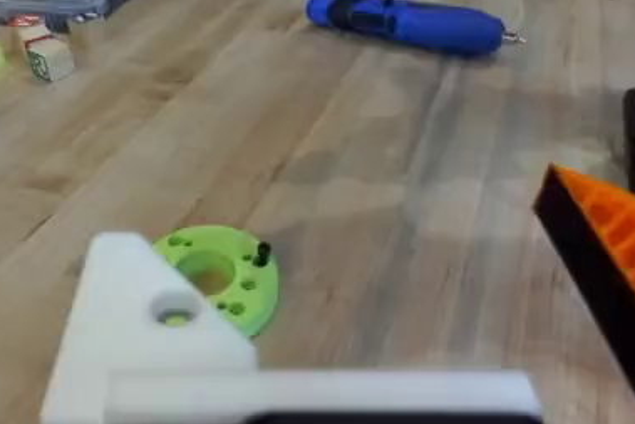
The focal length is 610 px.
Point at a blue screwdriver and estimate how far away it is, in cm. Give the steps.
Position in the image: (463, 31)
Edge pixels: (410, 43), (419, 2)
Size in pixels = √((419 - 410)² + (43 - 2)²) = 42 px
Physical size ≈ 4.1 cm
Depth = focal length · physical size / size in pixels = 610 · 4.1 / 42 = 59.5 cm
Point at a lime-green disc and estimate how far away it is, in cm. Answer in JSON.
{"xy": [216, 253], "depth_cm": 38.0}
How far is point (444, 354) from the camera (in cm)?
33.7
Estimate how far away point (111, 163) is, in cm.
49.0
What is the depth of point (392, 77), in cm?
58.5
